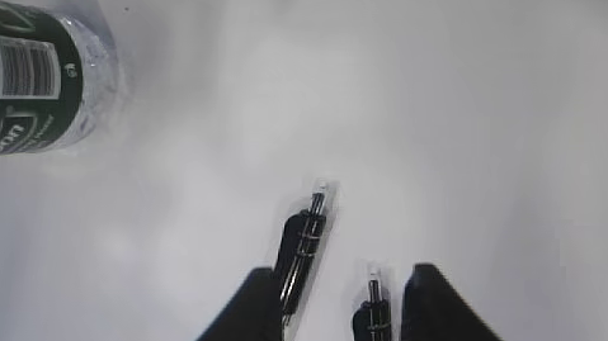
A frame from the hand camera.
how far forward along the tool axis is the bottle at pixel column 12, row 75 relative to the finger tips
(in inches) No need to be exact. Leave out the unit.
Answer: 4
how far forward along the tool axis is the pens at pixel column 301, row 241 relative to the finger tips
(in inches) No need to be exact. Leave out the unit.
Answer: 5
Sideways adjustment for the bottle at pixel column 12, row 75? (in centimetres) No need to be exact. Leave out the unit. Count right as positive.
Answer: -11
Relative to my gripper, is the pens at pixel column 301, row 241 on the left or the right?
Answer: left
